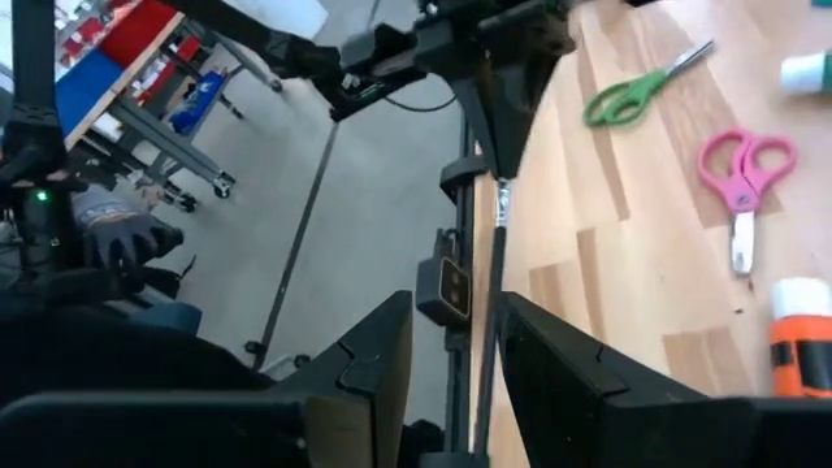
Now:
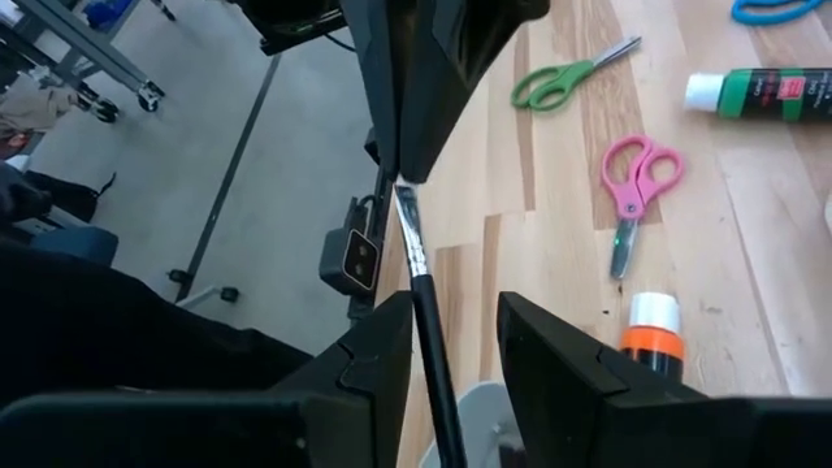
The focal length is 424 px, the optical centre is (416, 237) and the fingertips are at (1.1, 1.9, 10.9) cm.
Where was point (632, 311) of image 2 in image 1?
[775, 303]
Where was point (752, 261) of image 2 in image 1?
out of view
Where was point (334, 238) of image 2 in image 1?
[427, 267]
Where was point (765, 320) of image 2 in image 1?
out of view
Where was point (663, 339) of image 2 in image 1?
[821, 327]
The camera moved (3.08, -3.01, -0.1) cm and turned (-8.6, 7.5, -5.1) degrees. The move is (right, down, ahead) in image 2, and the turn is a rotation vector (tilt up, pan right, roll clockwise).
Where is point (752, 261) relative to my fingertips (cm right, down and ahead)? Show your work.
In image 1: out of view, so can't triangulate
Depth by eye ≈ 26.7 cm
Right of the camera ≈ 21.4 cm
Down from the camera ≈ 1.6 cm
Offset = (right, down, depth) - fingertips = (21.4, 1.6, 26.7) - (1.1, 1.9, 10.9) = (20.3, -0.3, 15.8) cm
If I closed now, would that point be between the fingertips? no
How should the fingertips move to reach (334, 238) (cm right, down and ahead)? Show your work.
In image 1: (427, 267)
Lens distortion: small
With the camera's turn undone = (427, 267) rotated by (8.6, -7.5, 5.1) degrees = (371, 202)
Disparity in x = 371 - 334 = 37 px
Pixels from centre = 371 - 416 = -45 px
Depth = (focal length * move right - pixels from centre * move ahead) / disparity = (424 * 3.08 - (-45) * (-0.1)) / 37 = (1305.92 - 4.5) / 37 = 1301.42 / 37 = 35.2 cm
Right of the camera = (x - centre x) * depth / focal length = (334 - 416) * 35.2 / 424 = -6.8 cm
Down from the camera = (y - centre y) * depth / focal length = (238 - 237) * 35.2 / 424 = 0.1 cm
Offset = (right, down, depth) - fingertips = (-6.8, 0.1, 35.2) - (1.1, 1.9, 10.9) = (-7.9, -1.8, 24.3) cm
If I closed now, would that point be between the fingertips? no
